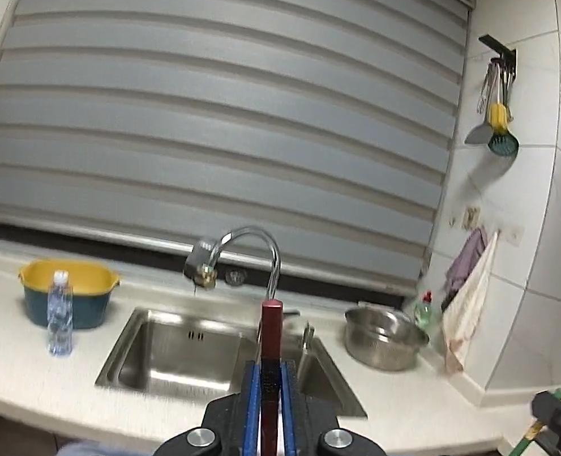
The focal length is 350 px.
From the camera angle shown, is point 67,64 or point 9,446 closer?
point 9,446

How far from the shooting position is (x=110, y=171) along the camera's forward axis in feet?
3.186

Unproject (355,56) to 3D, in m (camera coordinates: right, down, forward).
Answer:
(0.254, -0.589, 1.066)

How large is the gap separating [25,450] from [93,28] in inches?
46.45

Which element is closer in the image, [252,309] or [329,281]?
[252,309]

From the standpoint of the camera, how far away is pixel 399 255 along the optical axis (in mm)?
1191

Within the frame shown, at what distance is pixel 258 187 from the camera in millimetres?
1068

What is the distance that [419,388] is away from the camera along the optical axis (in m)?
0.835

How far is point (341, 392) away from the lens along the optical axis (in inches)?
29.81

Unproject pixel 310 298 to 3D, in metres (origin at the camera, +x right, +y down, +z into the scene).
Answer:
(0.104, 0.240, 1.180)

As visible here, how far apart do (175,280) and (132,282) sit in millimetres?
140

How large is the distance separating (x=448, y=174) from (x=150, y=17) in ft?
3.796

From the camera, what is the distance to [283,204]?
1.091m

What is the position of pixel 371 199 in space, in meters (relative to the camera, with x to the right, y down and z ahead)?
(0.305, -0.100, 1.144)

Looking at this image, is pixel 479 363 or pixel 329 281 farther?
pixel 329 281

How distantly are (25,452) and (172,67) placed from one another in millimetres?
1073

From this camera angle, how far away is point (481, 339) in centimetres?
84.4

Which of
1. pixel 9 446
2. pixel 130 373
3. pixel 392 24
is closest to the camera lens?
pixel 9 446

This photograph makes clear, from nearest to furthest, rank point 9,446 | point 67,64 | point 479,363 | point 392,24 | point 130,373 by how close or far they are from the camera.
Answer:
1. point 9,446
2. point 130,373
3. point 479,363
4. point 67,64
5. point 392,24

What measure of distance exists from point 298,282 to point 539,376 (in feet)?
2.939

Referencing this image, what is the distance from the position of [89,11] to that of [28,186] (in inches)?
24.59

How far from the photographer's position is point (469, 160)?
3.521 feet

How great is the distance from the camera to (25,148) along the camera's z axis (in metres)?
0.896
